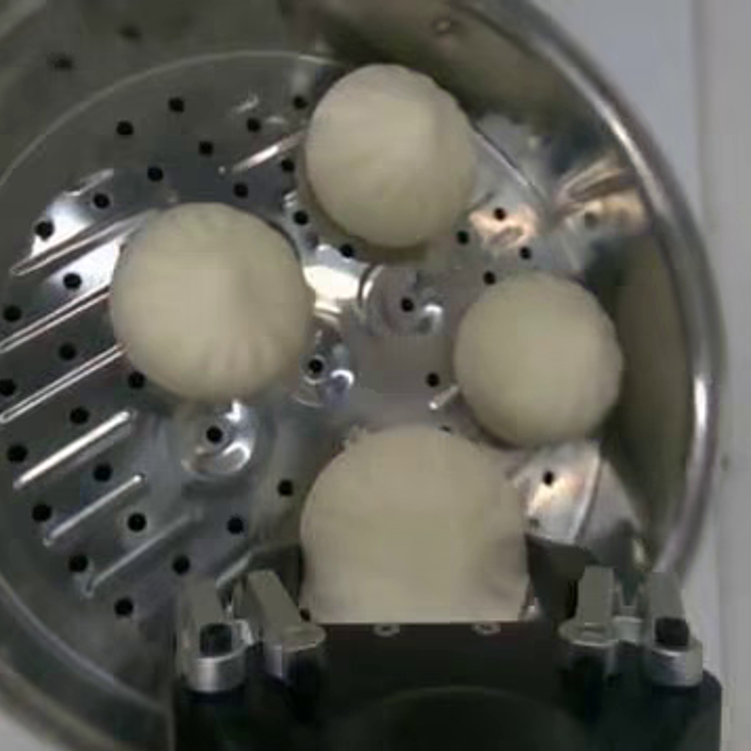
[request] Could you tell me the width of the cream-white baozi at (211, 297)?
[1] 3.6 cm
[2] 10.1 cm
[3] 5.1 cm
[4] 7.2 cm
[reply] [4] 7.2 cm
